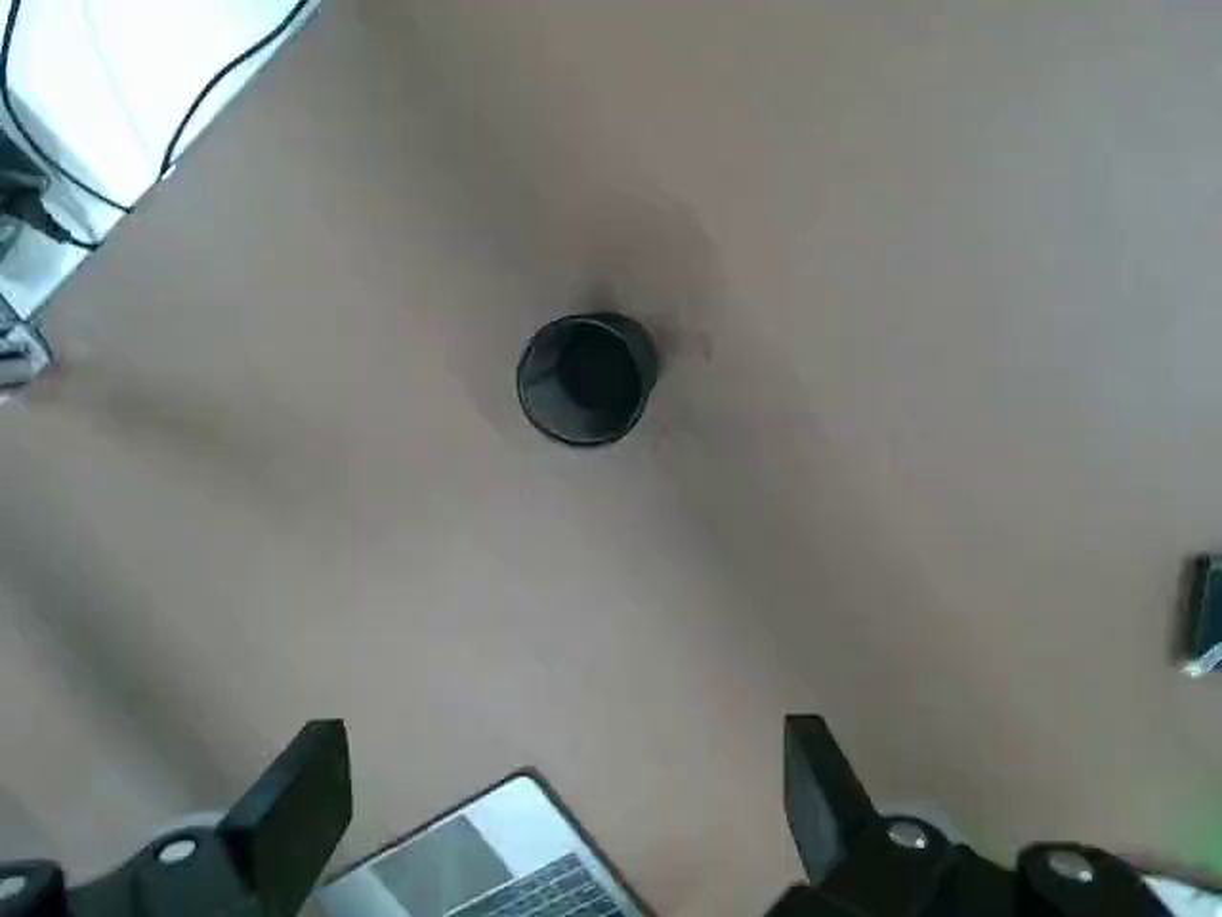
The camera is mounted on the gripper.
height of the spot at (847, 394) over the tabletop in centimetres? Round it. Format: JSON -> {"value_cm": 0}
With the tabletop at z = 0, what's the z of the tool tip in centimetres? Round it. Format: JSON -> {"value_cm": 44}
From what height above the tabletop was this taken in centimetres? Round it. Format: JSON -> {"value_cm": 57}
